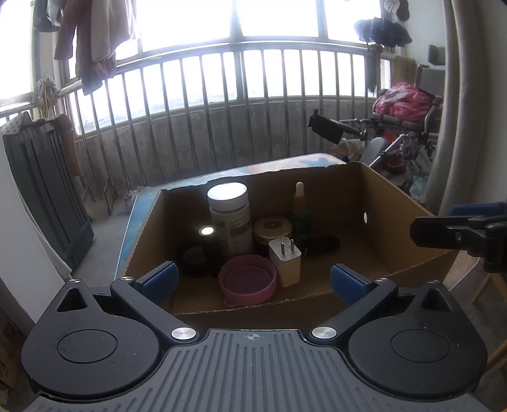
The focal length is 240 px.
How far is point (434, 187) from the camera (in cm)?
104.8
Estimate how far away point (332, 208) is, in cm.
38.0
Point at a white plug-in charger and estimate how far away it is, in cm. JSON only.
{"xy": [284, 254], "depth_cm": 30.4}
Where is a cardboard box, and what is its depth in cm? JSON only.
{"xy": [347, 195], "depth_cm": 37.5}
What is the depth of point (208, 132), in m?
1.802
